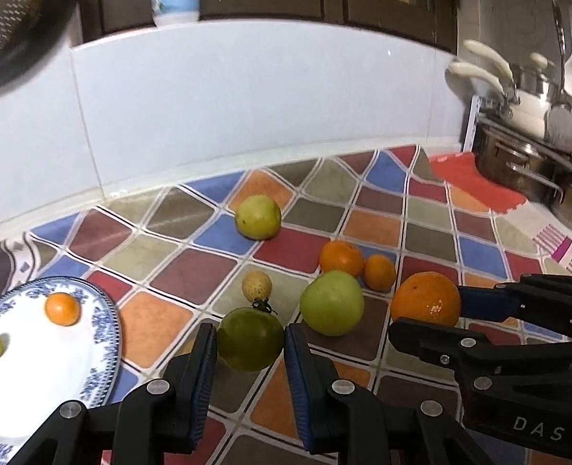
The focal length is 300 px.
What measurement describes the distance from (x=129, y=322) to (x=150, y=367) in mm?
54

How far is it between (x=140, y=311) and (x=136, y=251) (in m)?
0.097

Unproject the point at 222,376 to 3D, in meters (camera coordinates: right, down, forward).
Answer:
(-0.044, 0.102, 0.189)

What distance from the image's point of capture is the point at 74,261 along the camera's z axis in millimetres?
286

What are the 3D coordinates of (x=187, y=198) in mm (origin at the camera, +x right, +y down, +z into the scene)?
(-120, -43, 349)

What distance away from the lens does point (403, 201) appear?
41.5 cm

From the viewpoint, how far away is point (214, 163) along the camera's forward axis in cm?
37.8

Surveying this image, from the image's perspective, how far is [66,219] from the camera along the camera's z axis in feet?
0.952

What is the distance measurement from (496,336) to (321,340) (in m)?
0.171

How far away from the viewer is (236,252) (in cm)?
30.7

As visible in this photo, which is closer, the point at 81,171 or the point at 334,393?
the point at 334,393

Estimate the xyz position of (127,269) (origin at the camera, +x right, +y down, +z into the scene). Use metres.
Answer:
(-0.167, 0.037, 0.279)

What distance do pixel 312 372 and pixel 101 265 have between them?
0.290m

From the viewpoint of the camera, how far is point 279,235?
335 mm

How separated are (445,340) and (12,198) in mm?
456

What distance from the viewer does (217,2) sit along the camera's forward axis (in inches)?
12.53

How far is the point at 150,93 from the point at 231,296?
0.251 m

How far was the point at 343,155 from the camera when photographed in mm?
432

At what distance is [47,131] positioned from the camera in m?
0.250

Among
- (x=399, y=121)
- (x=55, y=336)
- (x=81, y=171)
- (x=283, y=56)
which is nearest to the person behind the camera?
(x=55, y=336)

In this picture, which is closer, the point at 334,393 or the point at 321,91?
the point at 334,393

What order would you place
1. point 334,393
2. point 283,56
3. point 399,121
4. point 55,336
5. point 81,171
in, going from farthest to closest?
point 399,121
point 283,56
point 81,171
point 55,336
point 334,393

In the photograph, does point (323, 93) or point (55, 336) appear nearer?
point (55, 336)
